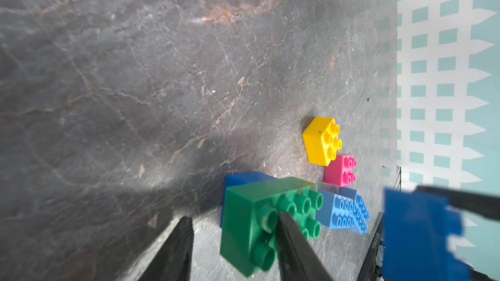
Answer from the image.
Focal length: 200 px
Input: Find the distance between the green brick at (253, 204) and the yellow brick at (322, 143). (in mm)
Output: 116 mm
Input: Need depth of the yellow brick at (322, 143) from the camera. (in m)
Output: 0.178 m
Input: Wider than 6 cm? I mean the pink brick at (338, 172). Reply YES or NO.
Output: NO
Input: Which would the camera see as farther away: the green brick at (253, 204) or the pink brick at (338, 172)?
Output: The pink brick
